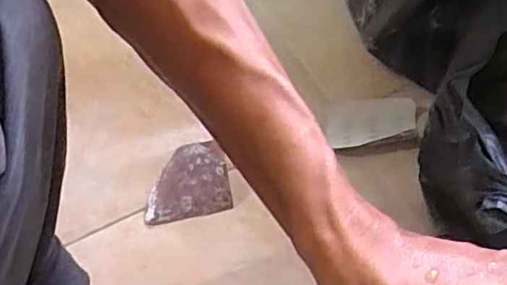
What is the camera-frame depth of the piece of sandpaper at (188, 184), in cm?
61.9
